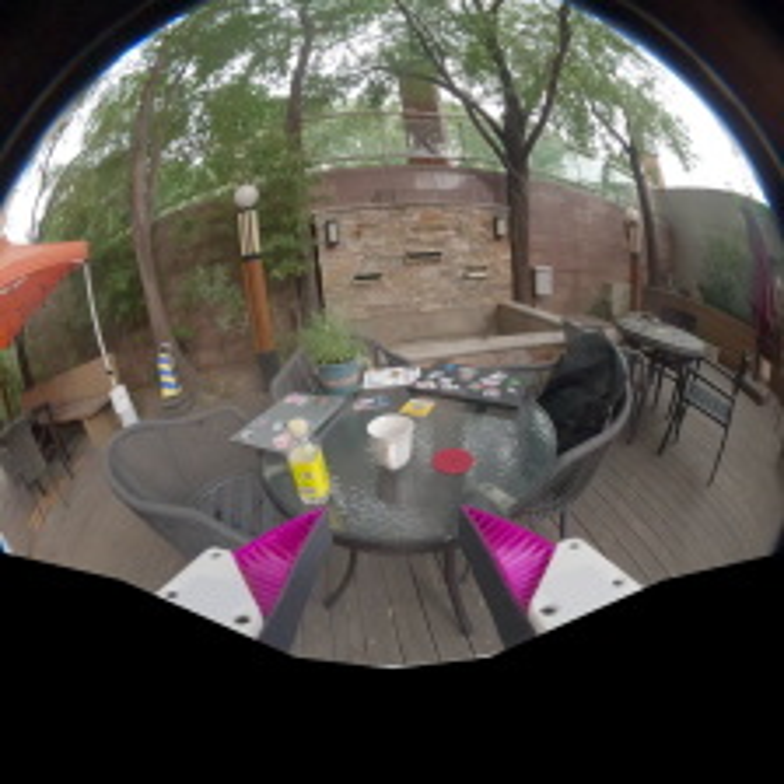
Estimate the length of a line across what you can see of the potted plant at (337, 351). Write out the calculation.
Real size ≈ 15.9 cm
Edges: (315, 363), (358, 340)
Apparent size = √((358 − 315)² + (363 − 340)²) = 49 px
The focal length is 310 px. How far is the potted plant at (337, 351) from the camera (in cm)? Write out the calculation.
Distance from the camera = focal length × real size / apparent size = 310 × 15.9 / 49 = 100.6 cm
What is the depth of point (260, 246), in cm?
235.5
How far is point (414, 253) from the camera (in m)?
3.364
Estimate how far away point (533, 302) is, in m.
3.888
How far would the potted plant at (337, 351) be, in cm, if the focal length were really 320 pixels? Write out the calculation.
Distance from the camera = focal length × real size / apparent size = 320 × 15.9 / 49 = 103.8 cm
